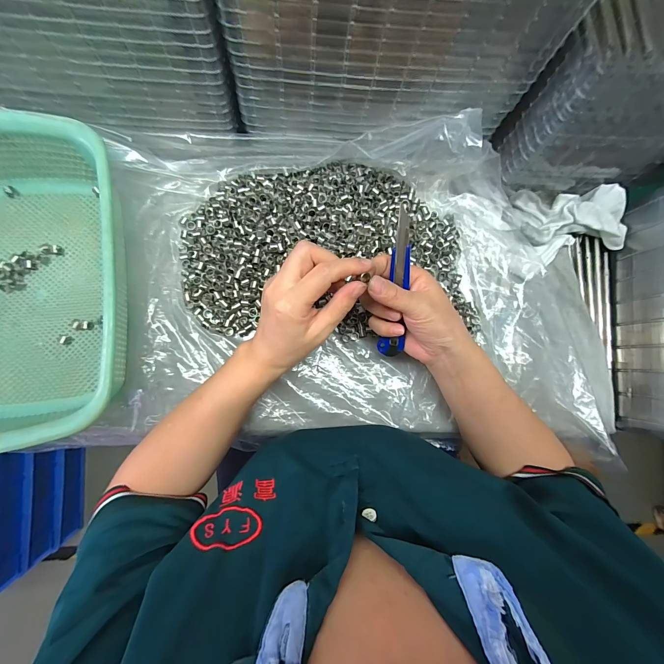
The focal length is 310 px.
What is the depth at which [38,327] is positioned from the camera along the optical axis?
331 millimetres

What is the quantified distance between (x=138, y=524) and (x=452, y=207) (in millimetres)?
465

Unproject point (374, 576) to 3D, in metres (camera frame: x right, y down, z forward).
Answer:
(0.025, 0.146, 0.183)

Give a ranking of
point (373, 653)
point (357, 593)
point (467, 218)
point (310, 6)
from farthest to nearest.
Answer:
point (467, 218) → point (310, 6) → point (357, 593) → point (373, 653)

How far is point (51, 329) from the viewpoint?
33.4cm

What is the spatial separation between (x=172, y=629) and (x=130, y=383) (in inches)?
9.45

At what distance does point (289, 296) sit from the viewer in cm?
23.4

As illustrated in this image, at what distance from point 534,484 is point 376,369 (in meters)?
0.183

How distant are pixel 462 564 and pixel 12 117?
19.60 inches

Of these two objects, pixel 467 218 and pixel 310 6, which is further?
pixel 467 218

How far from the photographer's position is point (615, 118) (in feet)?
0.966

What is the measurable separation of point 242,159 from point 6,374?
341 mm

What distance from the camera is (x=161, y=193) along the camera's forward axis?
362 millimetres

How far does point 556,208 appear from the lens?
385 millimetres

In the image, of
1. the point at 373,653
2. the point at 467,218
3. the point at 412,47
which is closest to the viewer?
the point at 373,653

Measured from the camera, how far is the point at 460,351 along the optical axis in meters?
0.280

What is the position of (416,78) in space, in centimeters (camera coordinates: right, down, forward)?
(7.7, -23.2, 28.1)

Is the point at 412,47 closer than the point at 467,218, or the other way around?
the point at 412,47

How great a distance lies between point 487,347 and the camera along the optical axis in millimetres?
374

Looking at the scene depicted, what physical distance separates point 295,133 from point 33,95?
0.798ft

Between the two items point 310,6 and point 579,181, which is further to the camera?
point 579,181

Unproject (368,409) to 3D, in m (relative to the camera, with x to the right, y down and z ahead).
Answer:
(0.042, 0.091, 0.356)

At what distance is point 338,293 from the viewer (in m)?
0.247
